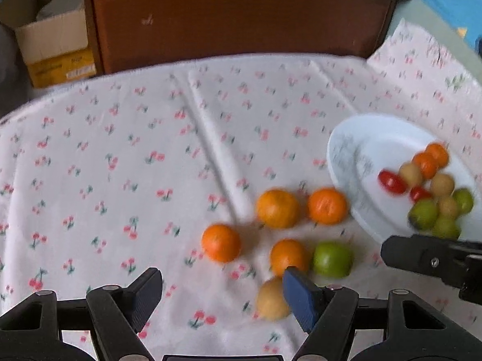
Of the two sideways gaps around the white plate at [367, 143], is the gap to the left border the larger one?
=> Yes.
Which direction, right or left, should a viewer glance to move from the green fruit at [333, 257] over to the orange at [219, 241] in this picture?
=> Left.
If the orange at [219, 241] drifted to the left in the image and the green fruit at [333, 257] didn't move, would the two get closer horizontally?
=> No.
